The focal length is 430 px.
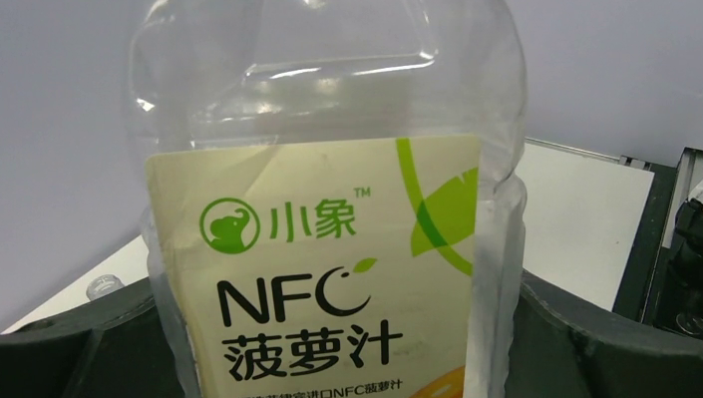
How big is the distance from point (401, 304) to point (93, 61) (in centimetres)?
70.2

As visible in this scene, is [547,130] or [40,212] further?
[547,130]

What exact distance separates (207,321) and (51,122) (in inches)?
26.61

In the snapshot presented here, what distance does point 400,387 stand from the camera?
0.08 m

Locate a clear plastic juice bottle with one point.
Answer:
[331,203]

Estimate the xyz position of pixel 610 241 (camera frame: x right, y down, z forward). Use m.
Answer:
(0.375, 0.062, 0.602)

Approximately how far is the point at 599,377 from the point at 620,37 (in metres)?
0.80

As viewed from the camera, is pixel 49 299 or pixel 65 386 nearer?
pixel 65 386

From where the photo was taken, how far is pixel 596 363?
0.211 ft

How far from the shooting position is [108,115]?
66.7 centimetres

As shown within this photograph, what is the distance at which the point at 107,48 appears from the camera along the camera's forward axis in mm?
636

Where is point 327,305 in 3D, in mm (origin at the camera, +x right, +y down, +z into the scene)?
(-4, 18, 72)

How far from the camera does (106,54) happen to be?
0.64m

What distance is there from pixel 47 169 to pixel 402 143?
709 mm

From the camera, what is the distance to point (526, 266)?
0.59 m

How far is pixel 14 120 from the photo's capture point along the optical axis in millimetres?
576

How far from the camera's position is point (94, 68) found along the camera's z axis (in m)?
0.63

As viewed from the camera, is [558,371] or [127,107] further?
[127,107]
